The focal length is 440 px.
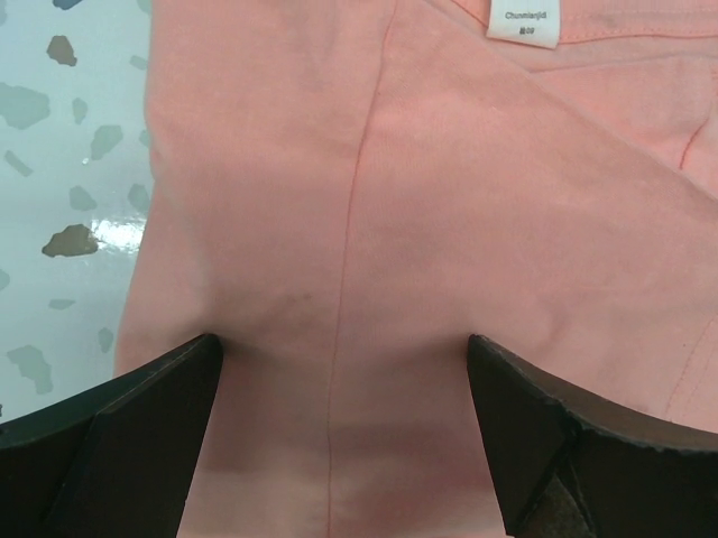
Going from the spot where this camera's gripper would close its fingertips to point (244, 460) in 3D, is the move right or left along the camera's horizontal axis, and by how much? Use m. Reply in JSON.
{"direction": "left", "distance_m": 0.037}

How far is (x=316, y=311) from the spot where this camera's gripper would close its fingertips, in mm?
15

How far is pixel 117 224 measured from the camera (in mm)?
151

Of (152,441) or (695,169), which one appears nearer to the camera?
(152,441)

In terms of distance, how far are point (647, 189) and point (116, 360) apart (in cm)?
20.4

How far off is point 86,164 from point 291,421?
4.56 inches

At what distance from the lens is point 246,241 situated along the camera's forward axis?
0.148 meters

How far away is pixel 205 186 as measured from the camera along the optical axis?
146mm

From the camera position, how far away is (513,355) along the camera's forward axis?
0.121 metres

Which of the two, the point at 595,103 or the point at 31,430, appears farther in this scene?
the point at 595,103

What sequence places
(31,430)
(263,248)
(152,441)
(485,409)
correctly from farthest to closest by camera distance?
(263,248) > (485,409) > (152,441) > (31,430)

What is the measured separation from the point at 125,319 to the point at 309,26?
0.121 m

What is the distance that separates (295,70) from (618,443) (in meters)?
0.143

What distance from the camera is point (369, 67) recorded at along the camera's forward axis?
0.497ft

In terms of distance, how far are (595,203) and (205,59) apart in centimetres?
14.8

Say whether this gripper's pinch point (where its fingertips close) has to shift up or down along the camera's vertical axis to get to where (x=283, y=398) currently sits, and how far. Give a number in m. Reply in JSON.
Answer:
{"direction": "down", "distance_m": 0.021}

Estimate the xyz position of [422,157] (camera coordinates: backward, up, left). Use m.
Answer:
(-0.154, 0.040, -0.020)

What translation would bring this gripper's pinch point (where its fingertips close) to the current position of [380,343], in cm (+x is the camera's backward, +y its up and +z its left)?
(-0.7, -0.1, -1.3)

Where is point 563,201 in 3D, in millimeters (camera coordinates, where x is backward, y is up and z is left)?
(-160, 26, -73)

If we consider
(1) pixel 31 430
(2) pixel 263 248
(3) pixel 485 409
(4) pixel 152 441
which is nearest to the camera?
(1) pixel 31 430

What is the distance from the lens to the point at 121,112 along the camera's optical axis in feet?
0.493

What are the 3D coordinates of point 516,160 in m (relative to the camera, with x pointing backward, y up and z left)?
(-0.158, 0.040, -0.054)

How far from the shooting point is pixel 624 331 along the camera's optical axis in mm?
165

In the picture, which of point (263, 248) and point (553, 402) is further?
point (263, 248)

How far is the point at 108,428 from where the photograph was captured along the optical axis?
8.2 cm

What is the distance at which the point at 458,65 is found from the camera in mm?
155

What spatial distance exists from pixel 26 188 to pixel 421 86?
0.142 metres
